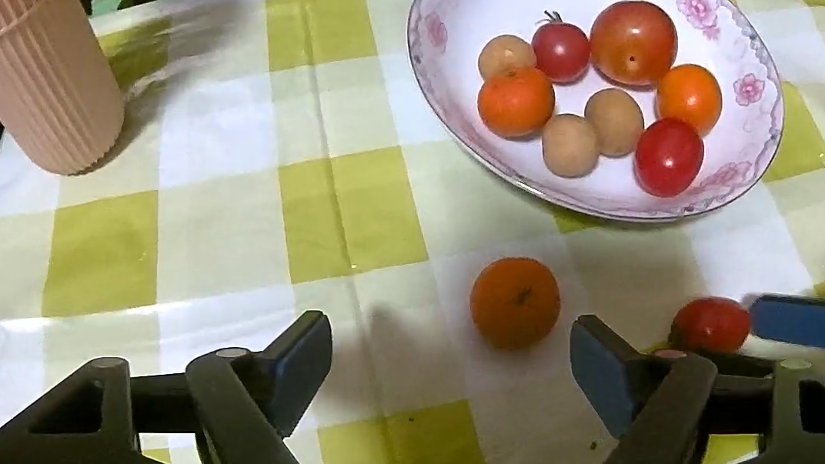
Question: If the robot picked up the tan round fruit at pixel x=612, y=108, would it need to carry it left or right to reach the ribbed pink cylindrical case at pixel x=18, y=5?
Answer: left

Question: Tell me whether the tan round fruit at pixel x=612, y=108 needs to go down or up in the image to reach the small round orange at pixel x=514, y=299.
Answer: down

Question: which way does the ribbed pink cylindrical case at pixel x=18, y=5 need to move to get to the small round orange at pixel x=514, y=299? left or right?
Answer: right

